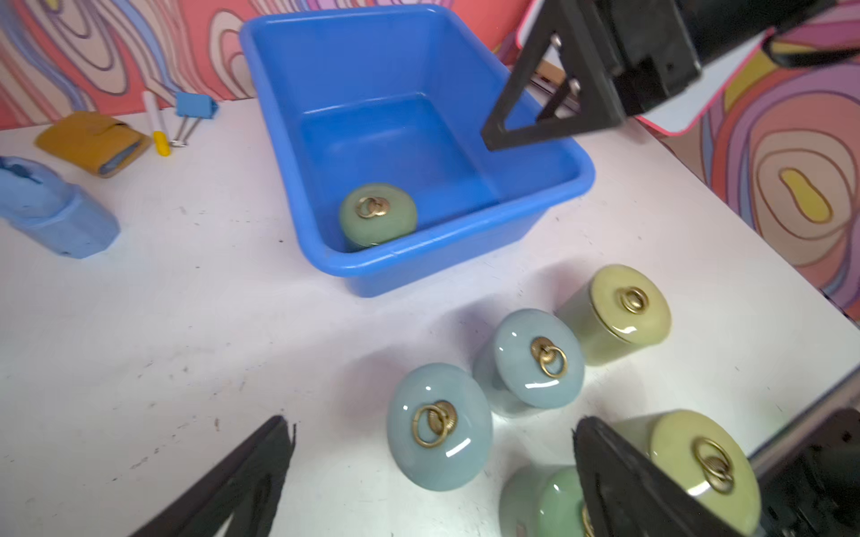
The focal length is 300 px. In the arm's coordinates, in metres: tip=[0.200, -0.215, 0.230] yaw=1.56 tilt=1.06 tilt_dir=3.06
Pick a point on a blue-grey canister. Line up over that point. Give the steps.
Blue-grey canister: pixel (439, 427)
Where the gripper would land: (406, 457)
Gap right in the picture: about 0.022 m
Gap up in the picture: about 0.016 m
Picture right, in the arm's axes = (cos(yaw), sin(yaw)) = (cos(1.56), sin(1.56)) = (0.011, 1.000)
Picture up, in the arm's axes = (-sin(yaw), cos(yaw)) = (-1.000, 0.011)
Move = gap right * picture right + gap up * picture up = 0.022 * (0.011, 1.000) + 0.016 * (-1.000, 0.011) = (-0.016, 0.022) m
Goal = tip + move = (0.200, -0.215) + (-0.016, 0.022) = (0.184, -0.193) m
Distance to move = sqrt((-0.016)^2 + 0.022^2) = 0.027 m
Lined up before moving (within 0.02 m)? 0.027 >= 0.02, so no
